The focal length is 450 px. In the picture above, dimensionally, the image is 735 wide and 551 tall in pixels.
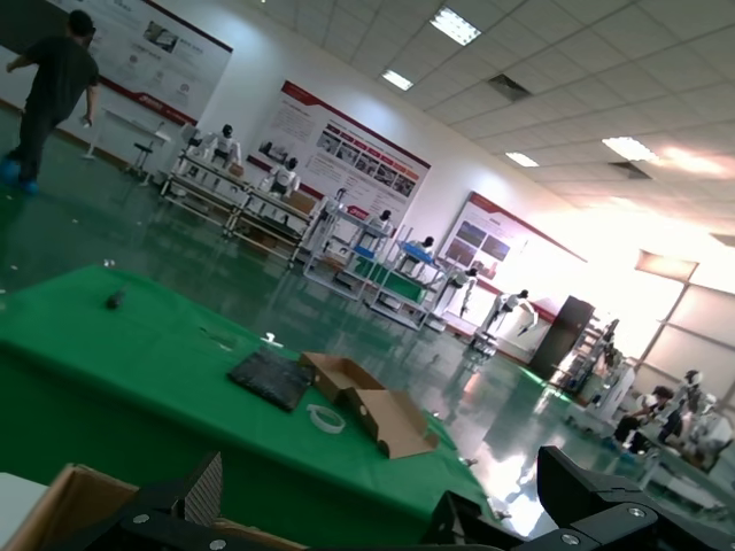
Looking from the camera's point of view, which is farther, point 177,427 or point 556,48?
point 556,48

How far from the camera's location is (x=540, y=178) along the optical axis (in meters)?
8.174

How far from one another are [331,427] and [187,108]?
7187 mm

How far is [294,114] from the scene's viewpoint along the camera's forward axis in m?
7.477

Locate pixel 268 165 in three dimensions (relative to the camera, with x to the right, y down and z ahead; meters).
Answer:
(-1.608, -1.799, 7.521)

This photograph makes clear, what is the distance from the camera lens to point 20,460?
30.92 inches

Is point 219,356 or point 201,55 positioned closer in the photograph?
point 219,356

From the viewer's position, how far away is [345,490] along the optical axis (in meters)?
0.897

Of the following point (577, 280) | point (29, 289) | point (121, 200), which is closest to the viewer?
point (29, 289)

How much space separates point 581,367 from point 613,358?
561 millimetres

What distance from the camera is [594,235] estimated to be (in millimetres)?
8359

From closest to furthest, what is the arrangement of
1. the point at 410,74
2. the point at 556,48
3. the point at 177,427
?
the point at 177,427, the point at 556,48, the point at 410,74

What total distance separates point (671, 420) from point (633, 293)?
3.604 metres

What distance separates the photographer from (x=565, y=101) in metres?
5.303

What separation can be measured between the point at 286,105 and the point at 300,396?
711.8 cm

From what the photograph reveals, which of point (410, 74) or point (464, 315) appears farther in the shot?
point (464, 315)

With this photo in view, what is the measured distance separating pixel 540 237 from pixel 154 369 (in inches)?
320.75

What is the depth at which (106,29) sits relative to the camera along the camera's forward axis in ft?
21.549

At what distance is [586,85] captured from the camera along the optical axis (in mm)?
4769

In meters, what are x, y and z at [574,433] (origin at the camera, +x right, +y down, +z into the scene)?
(2.770, 2.105, 5.893)

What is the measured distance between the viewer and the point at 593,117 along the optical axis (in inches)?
209.56

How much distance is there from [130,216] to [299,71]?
386.0 cm

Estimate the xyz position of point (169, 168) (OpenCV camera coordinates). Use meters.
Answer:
(-3.080, -1.666, 7.083)
